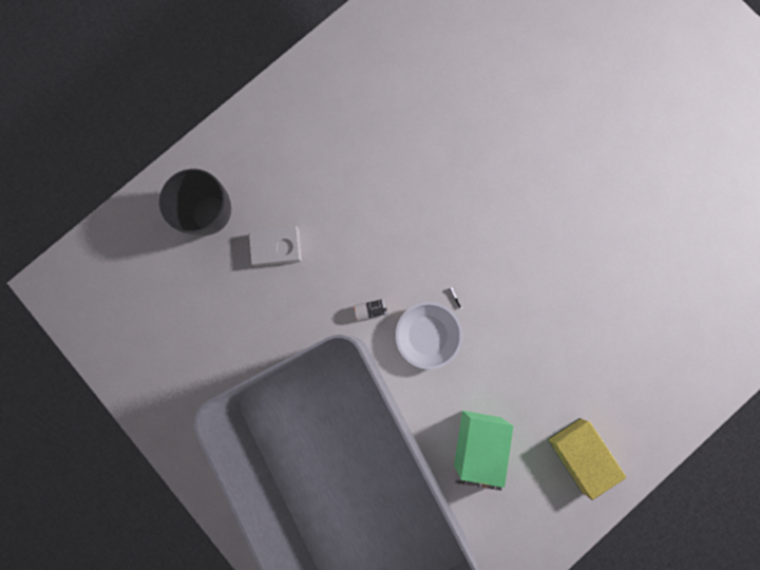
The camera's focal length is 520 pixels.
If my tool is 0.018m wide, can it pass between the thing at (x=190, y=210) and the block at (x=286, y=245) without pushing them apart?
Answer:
yep
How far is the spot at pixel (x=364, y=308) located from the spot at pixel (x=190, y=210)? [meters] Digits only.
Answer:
0.331
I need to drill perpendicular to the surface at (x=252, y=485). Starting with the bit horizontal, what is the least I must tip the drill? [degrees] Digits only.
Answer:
0
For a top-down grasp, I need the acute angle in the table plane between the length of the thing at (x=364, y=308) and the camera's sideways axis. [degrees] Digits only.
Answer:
12
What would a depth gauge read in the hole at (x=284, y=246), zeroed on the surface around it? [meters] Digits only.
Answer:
0.006
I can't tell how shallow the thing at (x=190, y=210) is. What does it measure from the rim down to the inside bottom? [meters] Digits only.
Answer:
0.083
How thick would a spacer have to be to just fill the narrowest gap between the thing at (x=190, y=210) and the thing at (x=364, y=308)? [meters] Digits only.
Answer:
0.238
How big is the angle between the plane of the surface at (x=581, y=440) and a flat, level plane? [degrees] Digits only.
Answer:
0
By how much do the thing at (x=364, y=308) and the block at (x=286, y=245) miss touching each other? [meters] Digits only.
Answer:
0.113
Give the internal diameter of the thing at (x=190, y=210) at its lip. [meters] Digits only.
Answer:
0.093
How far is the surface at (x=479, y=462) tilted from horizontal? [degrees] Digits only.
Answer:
0
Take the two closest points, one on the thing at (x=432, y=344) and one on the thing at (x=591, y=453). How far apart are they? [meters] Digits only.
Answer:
0.194
